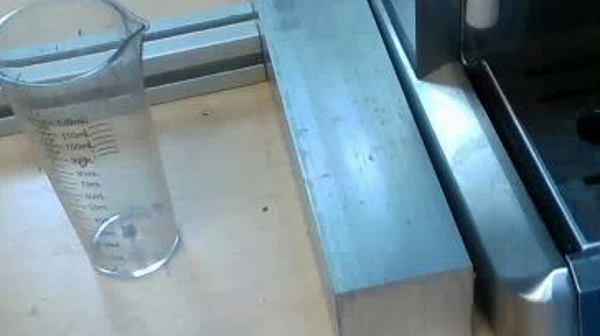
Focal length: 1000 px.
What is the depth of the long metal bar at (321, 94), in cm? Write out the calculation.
True size ≈ 5.1 cm
Edge pixels: (280, 105), (395, 75)
Apparent size = √((395 - 280)² + (105 - 75)²) = 119 px
Distance = focal length × true size / apparent size = 1000 × 5.1 / 119 = 42.9 cm
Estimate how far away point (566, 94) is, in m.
0.399
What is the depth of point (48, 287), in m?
0.438
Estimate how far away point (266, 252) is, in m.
0.440
